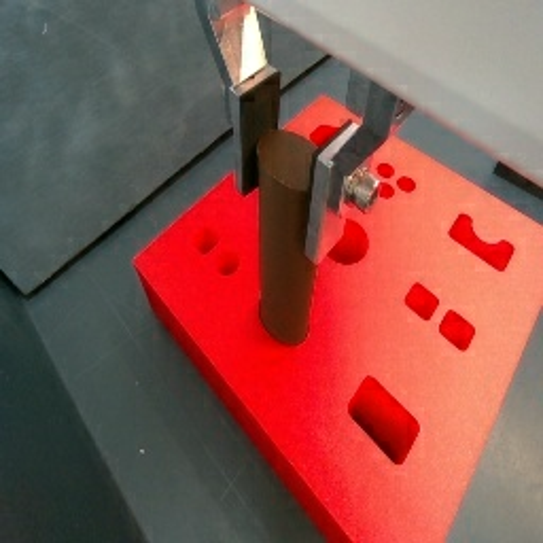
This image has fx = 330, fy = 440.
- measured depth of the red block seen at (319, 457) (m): 0.180
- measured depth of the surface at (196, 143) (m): 0.382
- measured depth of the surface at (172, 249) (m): 0.249
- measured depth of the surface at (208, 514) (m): 0.214
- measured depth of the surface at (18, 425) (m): 0.184
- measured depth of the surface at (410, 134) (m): 0.401
